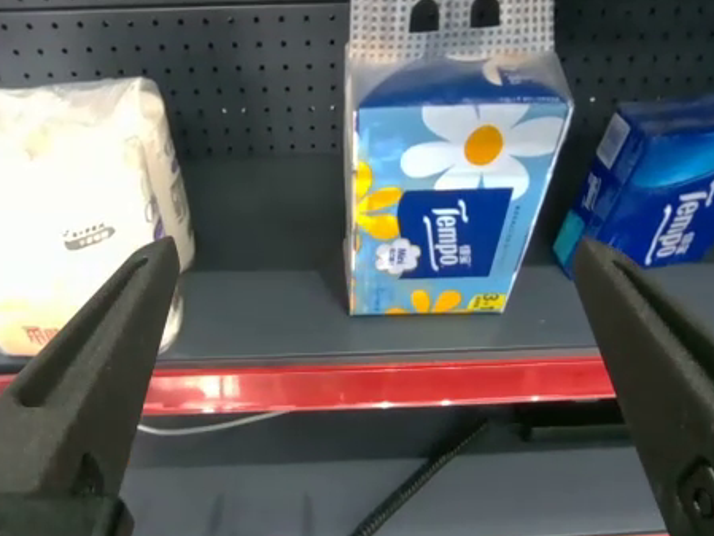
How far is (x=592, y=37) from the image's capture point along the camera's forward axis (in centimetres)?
53.5

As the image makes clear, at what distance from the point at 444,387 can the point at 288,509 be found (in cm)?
39.9

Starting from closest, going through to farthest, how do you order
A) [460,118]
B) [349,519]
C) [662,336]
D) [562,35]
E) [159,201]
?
1. [662,336]
2. [460,118]
3. [159,201]
4. [562,35]
5. [349,519]

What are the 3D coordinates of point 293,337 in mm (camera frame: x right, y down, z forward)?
(-54, 59, 433)

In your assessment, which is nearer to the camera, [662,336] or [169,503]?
[662,336]

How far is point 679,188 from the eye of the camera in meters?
0.42

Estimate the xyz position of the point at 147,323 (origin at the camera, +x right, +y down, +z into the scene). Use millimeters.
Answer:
(-43, 11, 104)

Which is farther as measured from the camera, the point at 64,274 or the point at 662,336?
the point at 64,274

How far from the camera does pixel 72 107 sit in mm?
359

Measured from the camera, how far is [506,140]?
0.33 m

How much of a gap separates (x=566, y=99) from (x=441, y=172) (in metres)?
0.09

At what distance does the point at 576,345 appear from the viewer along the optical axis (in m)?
0.44

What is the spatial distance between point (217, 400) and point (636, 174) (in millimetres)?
370

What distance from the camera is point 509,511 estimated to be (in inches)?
28.14

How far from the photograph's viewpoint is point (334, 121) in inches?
22.73

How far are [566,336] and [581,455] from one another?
1.373 ft

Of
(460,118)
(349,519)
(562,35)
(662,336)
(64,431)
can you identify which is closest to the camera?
(64,431)

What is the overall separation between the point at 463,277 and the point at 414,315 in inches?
2.35

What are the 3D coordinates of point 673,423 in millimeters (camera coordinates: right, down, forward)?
(52, 26, 88)

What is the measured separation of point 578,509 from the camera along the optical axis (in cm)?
72.0

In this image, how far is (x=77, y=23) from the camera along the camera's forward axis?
1.589ft

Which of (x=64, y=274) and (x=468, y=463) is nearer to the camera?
(x=64, y=274)

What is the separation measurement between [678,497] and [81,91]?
1.379ft
